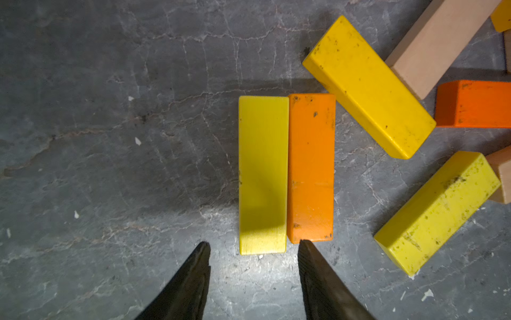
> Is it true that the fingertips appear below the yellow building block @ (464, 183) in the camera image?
yes
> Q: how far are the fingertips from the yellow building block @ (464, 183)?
14.7 centimetres
